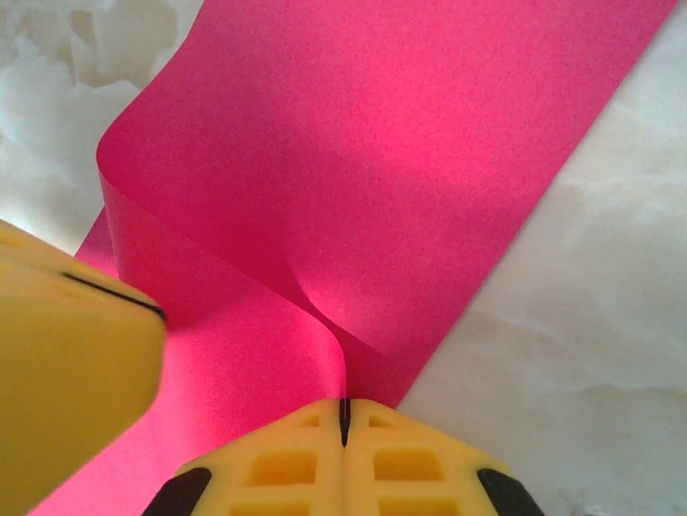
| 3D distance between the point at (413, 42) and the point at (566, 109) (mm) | 34 |
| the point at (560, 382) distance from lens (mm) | 82 |
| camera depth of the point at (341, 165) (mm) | 95 |
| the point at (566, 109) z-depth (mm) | 81 |
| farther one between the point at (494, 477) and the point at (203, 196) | point at (203, 196) |
